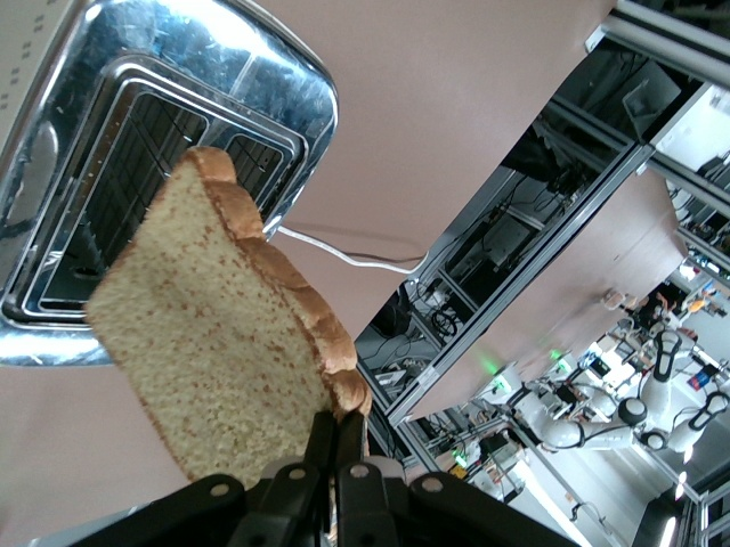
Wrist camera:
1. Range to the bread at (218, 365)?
17.6 cm.
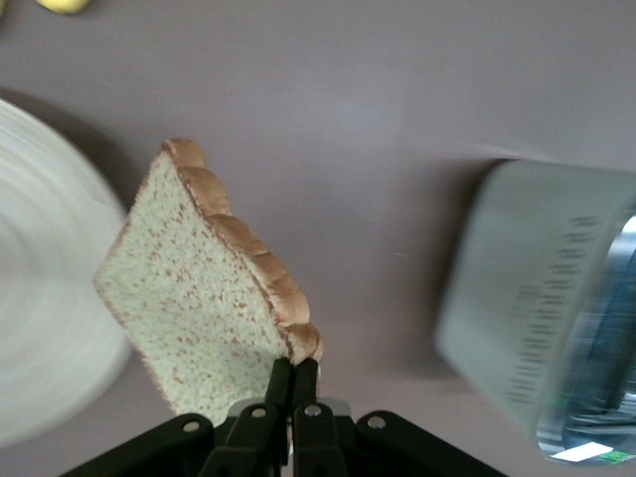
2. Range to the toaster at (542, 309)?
31.2 cm.
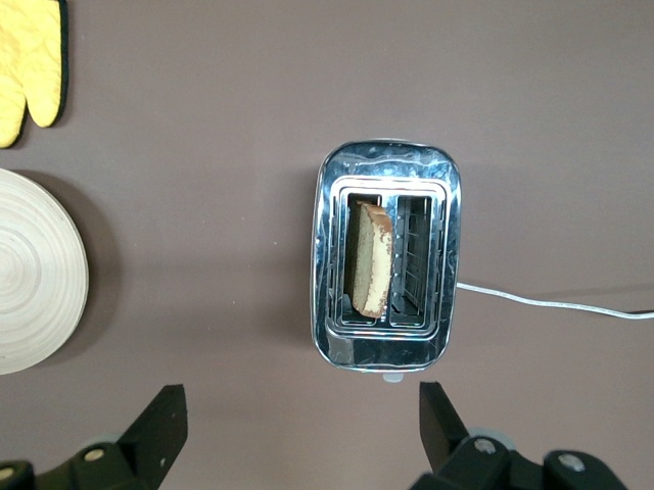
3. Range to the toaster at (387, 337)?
41.9 cm.
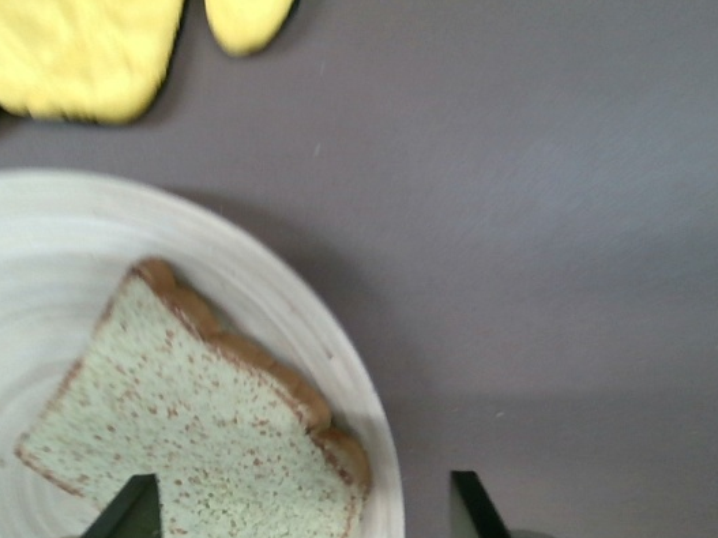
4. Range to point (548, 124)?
24.4 cm.
